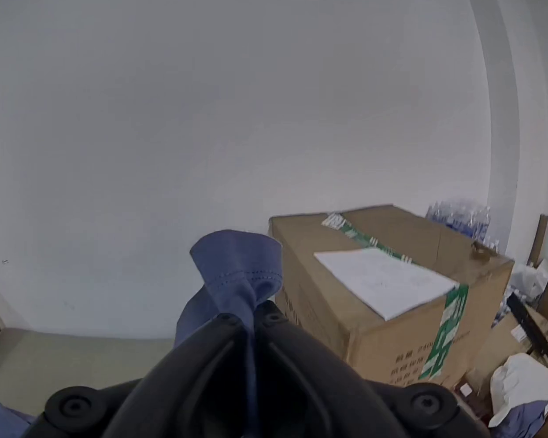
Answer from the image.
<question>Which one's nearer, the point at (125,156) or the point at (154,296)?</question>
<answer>The point at (125,156)</answer>
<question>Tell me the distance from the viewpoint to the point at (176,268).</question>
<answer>35.1 in</answer>
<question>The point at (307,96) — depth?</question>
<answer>32.1 in</answer>
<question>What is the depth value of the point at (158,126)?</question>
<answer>29.1 in</answer>
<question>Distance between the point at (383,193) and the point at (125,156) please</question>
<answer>39.6 in</answer>
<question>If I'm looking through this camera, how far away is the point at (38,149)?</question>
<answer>25.3 in</answer>
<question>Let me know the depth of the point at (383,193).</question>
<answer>38.8 in</answer>
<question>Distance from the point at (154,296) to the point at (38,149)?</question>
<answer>29.7 in</answer>
